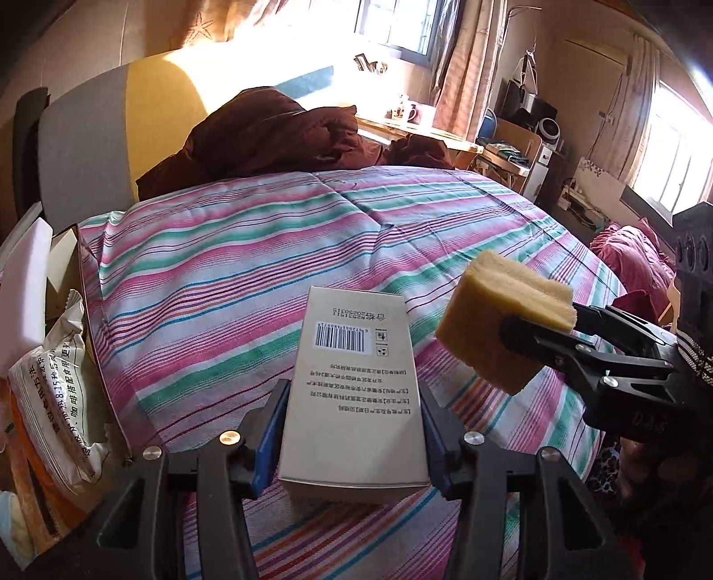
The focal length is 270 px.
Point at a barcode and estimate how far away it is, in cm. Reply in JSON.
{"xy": [342, 339], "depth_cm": 11.7}
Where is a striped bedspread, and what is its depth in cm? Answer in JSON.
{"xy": [250, 267], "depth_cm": 22.4}
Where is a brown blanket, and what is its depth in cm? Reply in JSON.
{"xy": [276, 133], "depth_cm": 32.5}
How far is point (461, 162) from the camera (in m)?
1.08
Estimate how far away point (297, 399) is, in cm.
9.4
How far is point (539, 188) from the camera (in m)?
1.77
